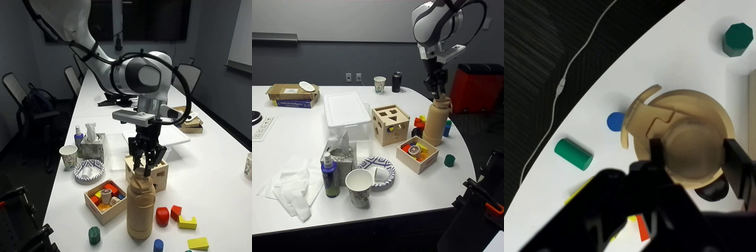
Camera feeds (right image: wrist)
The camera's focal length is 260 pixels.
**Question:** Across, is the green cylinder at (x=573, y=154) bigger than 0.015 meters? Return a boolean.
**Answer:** true

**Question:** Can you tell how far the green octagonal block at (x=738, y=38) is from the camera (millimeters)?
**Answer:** 363 millimeters

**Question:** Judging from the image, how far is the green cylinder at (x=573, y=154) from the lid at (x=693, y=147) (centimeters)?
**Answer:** 29 centimeters

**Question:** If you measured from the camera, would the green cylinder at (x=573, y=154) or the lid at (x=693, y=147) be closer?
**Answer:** the lid

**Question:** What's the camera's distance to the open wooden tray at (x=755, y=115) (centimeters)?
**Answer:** 35 centimeters

